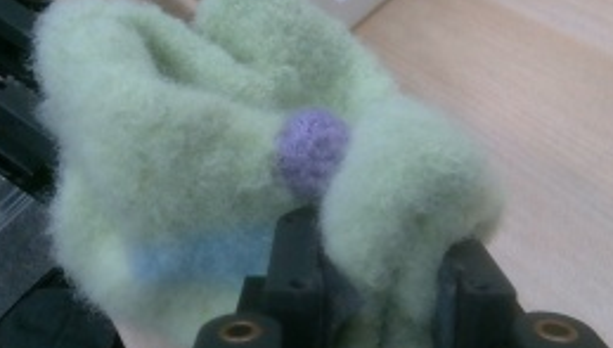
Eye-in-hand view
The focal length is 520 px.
### Quick one: depth of the small purple pom-pom at <313, 147>? A rough figure will do.
8 cm

### Based on this photo, what's the distance between the point at <24, 171> and the point at <349, 126>? A rough figure will do.
8 cm

### Say which is more distant from the camera: the point at <218, 121> or the point at <24, 171>.
the point at <24, 171>

### Could you estimate how far the fleece cloth at <209, 129> is from the camera? A rough figure will do.
8 cm

